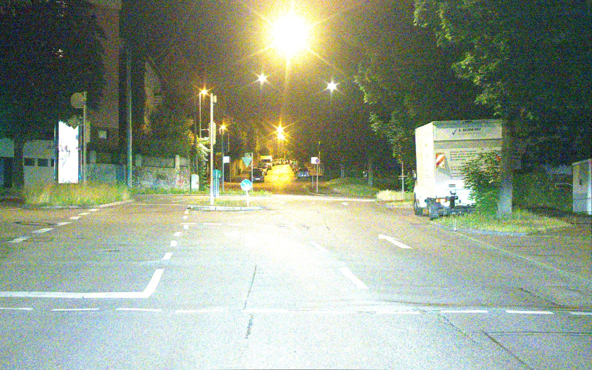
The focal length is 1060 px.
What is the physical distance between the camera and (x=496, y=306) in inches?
477

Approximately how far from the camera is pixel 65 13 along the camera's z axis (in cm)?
4978

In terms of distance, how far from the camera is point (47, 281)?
14.3 meters

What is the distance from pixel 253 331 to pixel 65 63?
4178 cm

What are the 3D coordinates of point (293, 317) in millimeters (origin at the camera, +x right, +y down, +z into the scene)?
(0, 1431, 11164)

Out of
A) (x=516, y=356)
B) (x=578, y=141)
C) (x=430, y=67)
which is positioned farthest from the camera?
(x=578, y=141)

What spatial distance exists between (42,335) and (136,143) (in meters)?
59.5

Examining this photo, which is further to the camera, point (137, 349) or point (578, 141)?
point (578, 141)

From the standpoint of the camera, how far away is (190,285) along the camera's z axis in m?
14.0

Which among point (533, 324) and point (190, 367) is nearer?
point (190, 367)

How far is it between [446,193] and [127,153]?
40.4m

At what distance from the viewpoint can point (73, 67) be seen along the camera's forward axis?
4934 cm

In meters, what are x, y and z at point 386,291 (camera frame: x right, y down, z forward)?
(1.18, 1.41, 13.53)

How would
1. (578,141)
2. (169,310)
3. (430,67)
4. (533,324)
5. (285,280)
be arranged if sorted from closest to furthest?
(533,324) → (169,310) → (285,280) → (430,67) → (578,141)

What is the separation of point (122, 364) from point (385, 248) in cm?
1344

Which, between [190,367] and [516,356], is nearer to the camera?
[190,367]

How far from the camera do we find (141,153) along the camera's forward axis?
2710 inches

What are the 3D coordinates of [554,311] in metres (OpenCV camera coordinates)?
(2.92, 1.45, 11.81)

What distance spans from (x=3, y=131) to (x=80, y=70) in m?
6.38

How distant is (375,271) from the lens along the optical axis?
1642 centimetres

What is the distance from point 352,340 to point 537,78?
1840 cm

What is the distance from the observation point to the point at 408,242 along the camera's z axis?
2353 cm

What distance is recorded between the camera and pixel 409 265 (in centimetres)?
1761
